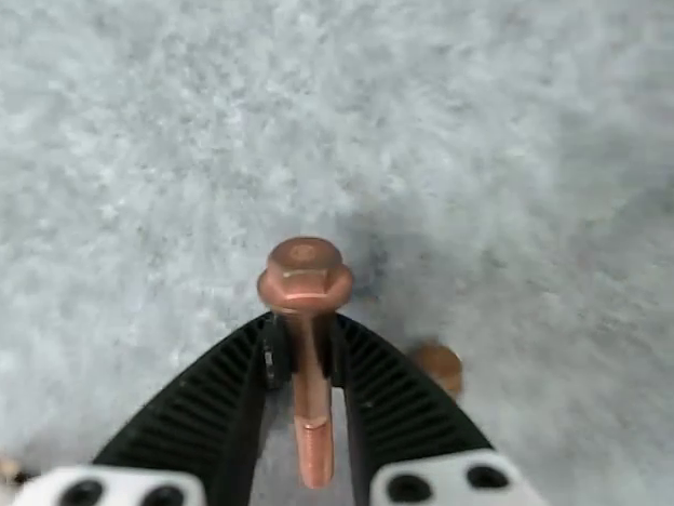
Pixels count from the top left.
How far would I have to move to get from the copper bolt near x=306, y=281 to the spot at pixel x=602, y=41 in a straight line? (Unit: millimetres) 83 mm
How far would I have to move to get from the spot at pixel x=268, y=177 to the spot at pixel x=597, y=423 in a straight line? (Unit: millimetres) 138 mm
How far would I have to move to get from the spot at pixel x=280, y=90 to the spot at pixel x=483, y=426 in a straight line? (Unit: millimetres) 130 mm
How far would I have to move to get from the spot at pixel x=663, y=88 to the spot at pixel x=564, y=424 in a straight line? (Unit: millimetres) 113 mm
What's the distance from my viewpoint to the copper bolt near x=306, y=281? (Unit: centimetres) 11.4 cm
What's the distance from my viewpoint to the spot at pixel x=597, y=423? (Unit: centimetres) 17.2 cm
